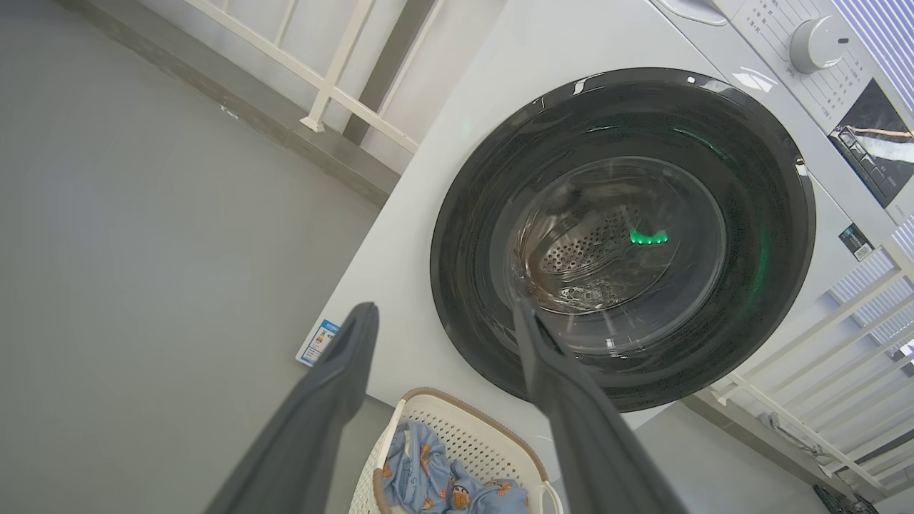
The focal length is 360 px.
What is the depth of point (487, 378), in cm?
52.4
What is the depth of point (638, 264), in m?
0.50
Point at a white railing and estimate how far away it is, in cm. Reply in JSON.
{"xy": [325, 83], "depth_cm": 108.6}
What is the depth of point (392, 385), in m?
0.60
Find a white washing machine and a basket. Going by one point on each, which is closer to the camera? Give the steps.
White washing machine: pixel (633, 184), depth ≈ 43.2 cm
Basket: pixel (496, 455), depth ≈ 59.3 cm
Compare the depths: 43.2 < 59.3
Answer: white washing machine
